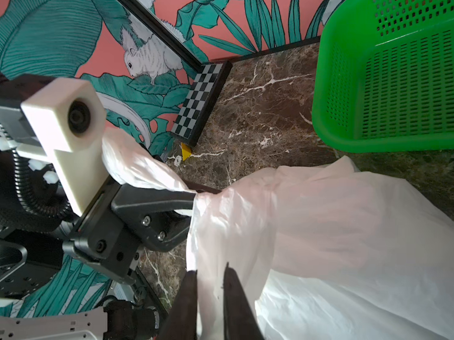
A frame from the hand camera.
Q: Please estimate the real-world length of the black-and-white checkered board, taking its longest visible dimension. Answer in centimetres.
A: 26.6 cm.
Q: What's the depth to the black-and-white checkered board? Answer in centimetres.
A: 68.5 cm.
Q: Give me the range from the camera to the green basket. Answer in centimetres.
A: 32.7 cm.
